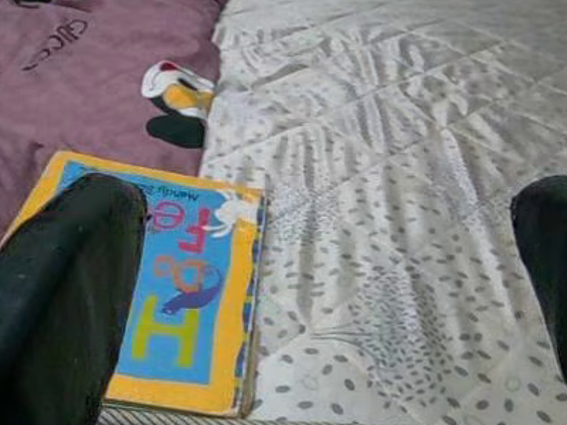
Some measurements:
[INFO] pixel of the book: 170,293
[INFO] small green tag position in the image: Not in frame.
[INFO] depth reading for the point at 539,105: 65.7 centimeters.
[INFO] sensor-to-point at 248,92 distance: 63.1 centimeters.
